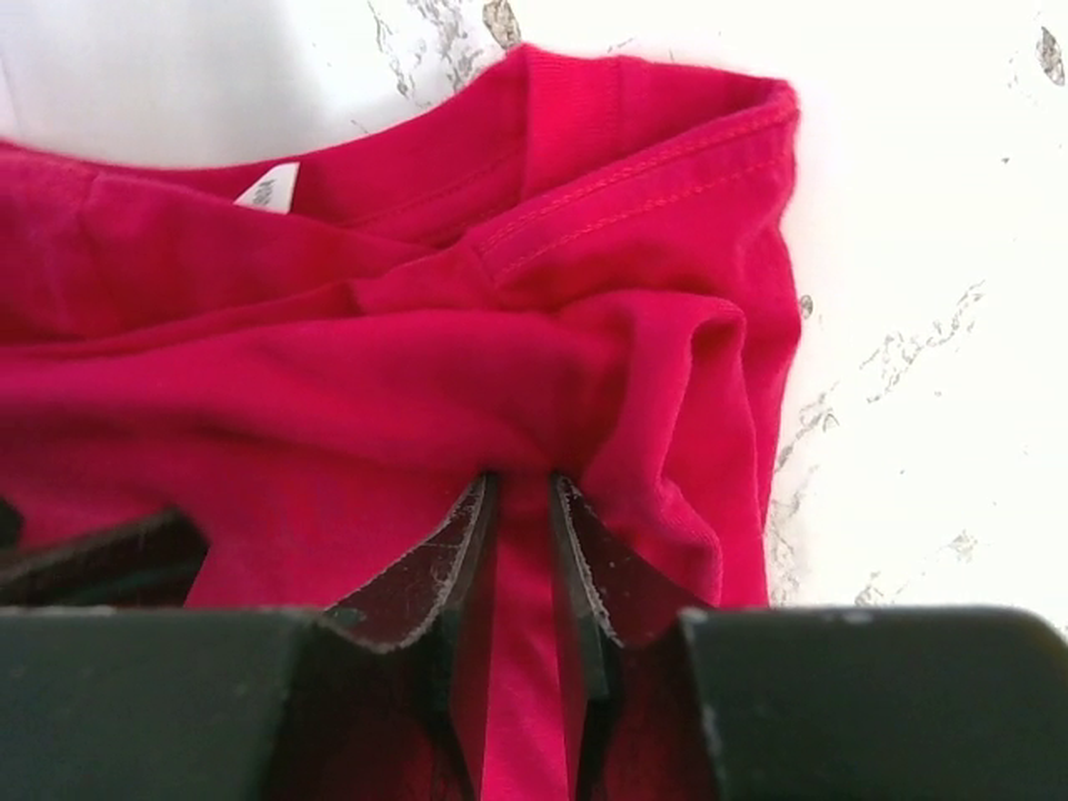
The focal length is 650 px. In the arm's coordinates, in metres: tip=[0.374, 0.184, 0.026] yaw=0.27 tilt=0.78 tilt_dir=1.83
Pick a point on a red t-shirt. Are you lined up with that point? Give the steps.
Red t-shirt: pixel (528, 282)
Where the gripper would land if it went straight down: (522, 492)
Offset right in the image ≈ 0.001 m
Offset up in the image ≈ 0.046 m
Image right, in the arm's axes = (cos(yaw), sin(yaw)) = (cos(0.27), sin(0.27)) = (0.964, 0.267)
Image up, in the arm's axes = (-sin(yaw), cos(yaw)) = (-0.267, 0.964)
Move = offset right · image right + offset up · image up = 0.001 · (0.964, 0.267) + 0.046 · (-0.267, 0.964) = (-0.011, 0.045) m
Goal = tip + move = (0.374, 0.184) + (-0.011, 0.045) = (0.363, 0.229) m
Distance to move = √((-0.011)² + 0.045²) = 0.046 m
Lined up (within 0.02 m)? 0.046 ≥ 0.02, so no
